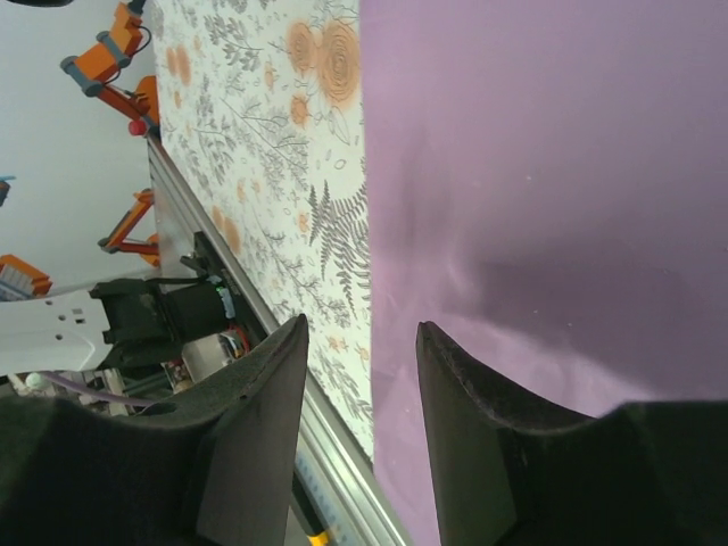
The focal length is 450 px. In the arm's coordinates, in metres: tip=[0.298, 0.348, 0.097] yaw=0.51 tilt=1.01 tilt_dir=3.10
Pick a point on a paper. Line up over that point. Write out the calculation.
Paper: pixel (546, 172)
Where the gripper would land: (513, 272)
Error right in the image: about 0.009 m
Error up in the image: about 0.045 m
Image right, in the arm's axes = (cos(yaw), sin(yaw)) = (cos(0.51), sin(0.51)) = (0.873, 0.488)
Image up, in the arm's axes = (-sin(yaw), cos(yaw)) = (-0.488, 0.873)
Move = error right * image right + error up * image up = 0.009 * (0.873, 0.488) + 0.045 * (-0.488, 0.873) = (-0.014, 0.044) m
Target = tip + move = (0.298, 0.348) + (-0.014, 0.044) = (0.284, 0.392) m
Length of the move = sqrt((-0.014)^2 + 0.044^2) = 0.046 m
Lined up before the move (within 0.02 m)? 0.046 >= 0.02, so no
